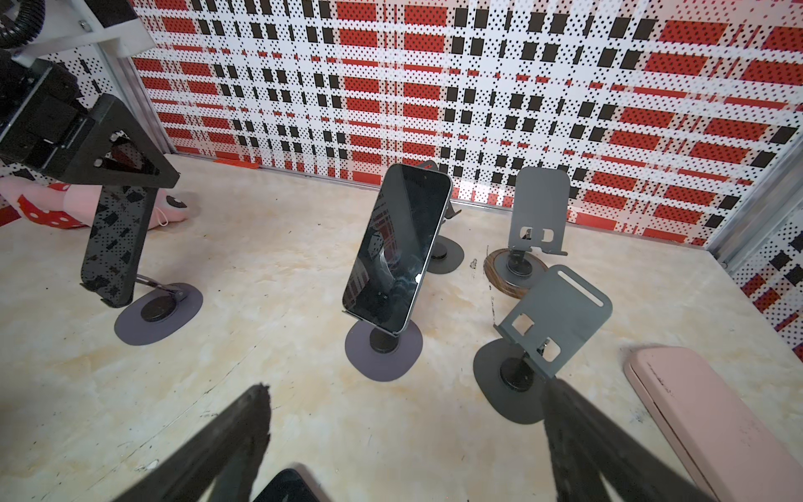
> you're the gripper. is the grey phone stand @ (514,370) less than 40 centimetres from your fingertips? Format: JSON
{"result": true}
